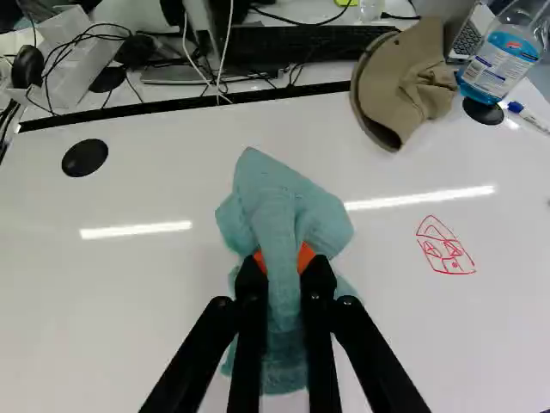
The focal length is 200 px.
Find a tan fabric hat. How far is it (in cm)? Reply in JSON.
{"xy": [404, 83], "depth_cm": 41.4}
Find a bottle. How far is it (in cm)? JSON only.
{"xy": [373, 12], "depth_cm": 50.9}
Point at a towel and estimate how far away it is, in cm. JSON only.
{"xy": [276, 210], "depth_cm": 13.2}
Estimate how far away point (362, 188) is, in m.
0.364
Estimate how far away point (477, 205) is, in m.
0.351
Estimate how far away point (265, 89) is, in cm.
45.0
